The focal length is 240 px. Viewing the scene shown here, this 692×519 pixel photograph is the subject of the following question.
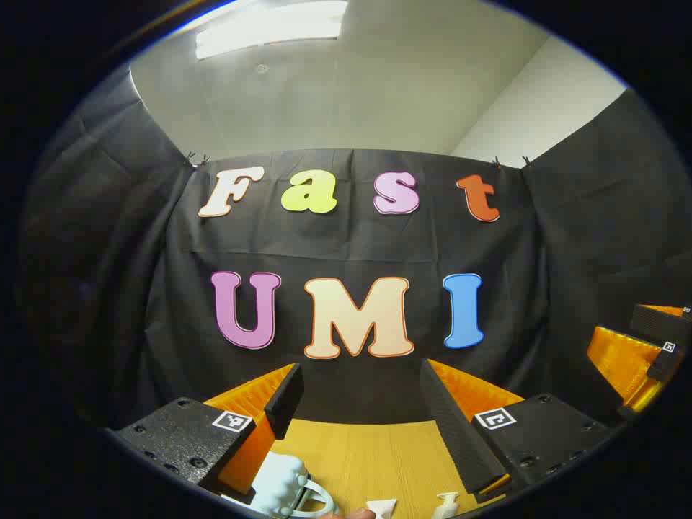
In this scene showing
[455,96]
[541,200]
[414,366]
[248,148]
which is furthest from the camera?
[248,148]

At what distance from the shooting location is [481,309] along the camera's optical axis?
25.42 inches

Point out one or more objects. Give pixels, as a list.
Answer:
- wooden table [370,454]
- white pump bottle [446,504]
- pale blue suitcase [286,490]

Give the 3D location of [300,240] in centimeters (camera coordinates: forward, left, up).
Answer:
(74.7, 14.9, 7.1)

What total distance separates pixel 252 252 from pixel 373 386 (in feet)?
2.033

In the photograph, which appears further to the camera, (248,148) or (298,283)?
(248,148)

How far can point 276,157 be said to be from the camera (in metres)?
0.896

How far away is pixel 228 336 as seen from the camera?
25.24 inches

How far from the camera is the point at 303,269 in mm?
698

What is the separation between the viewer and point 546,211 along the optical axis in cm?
72.1

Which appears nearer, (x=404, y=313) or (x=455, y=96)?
(x=404, y=313)

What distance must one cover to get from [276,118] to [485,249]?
255.2cm

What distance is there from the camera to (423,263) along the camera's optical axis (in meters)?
0.701

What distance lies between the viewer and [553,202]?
26.33 inches

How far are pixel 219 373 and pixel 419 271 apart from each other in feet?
2.602

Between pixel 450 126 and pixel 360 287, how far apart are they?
275.4 centimetres

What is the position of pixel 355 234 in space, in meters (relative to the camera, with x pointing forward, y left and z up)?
(0.747, -0.031, 0.092)

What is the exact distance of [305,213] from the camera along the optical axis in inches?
31.01
